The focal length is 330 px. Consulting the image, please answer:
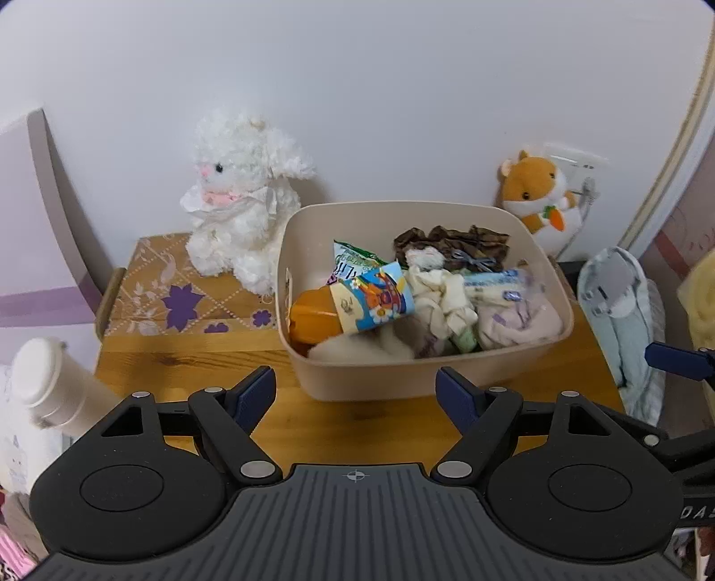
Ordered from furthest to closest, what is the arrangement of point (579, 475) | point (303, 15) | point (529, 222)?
point (529, 222)
point (303, 15)
point (579, 475)

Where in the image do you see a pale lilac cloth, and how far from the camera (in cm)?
(523, 321), 30.5 cm

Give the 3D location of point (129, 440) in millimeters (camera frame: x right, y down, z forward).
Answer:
(-54, 35, 62)

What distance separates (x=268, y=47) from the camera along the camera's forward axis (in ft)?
1.051

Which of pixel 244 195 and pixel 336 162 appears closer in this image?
pixel 244 195

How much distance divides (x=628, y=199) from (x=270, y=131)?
0.744 meters

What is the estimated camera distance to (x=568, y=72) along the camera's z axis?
347 millimetres

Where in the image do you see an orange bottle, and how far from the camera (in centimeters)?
(313, 321), 31.2 centimeters

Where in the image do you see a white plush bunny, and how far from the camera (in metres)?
(241, 196), 0.343 metres

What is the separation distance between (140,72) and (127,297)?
33.6 cm

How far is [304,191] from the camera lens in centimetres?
49.7

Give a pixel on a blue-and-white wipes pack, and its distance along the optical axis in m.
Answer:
(496, 283), 0.315 m

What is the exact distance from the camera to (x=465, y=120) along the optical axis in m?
0.420

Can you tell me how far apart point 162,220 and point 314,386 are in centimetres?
40.7

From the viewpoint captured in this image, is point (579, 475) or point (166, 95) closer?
point (579, 475)

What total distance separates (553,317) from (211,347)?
396 mm

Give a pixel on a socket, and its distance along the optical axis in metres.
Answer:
[577,165], 0.474 metres

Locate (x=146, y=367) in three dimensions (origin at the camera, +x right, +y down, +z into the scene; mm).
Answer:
(-271, 93, 370)

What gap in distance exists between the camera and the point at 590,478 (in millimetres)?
49

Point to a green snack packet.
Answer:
(353, 256)

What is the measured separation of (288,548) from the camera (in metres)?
0.041

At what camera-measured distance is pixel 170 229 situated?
51.8 centimetres

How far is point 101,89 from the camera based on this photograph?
0.301m
